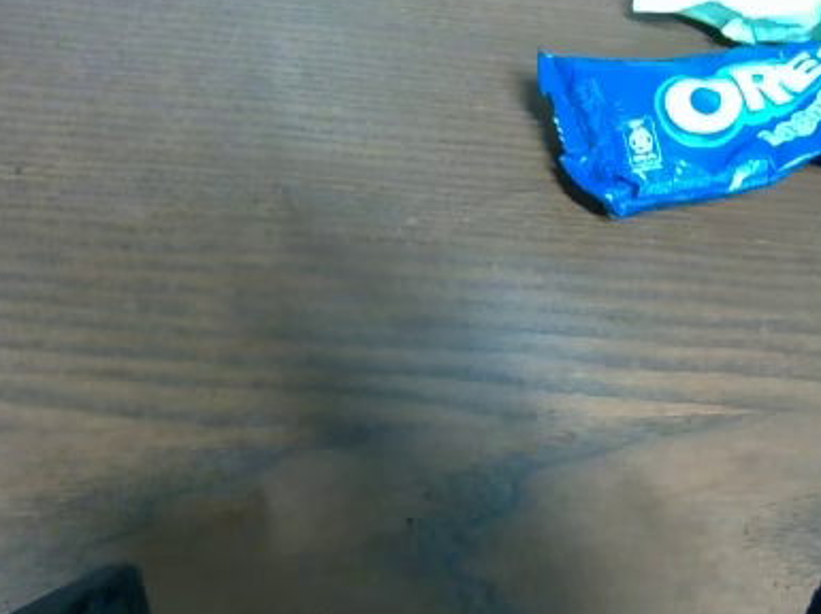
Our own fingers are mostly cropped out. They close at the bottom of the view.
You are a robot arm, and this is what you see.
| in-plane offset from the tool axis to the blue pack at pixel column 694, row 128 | Right: 6.9 centimeters / up: 4.1 centimeters |
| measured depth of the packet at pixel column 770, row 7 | 25.3 centimeters |
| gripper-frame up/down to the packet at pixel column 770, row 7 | Up: 7.7 centimeters |
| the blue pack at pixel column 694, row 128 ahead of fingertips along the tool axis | 15.5 centimeters |
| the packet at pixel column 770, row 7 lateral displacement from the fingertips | Right: 11.0 centimeters |
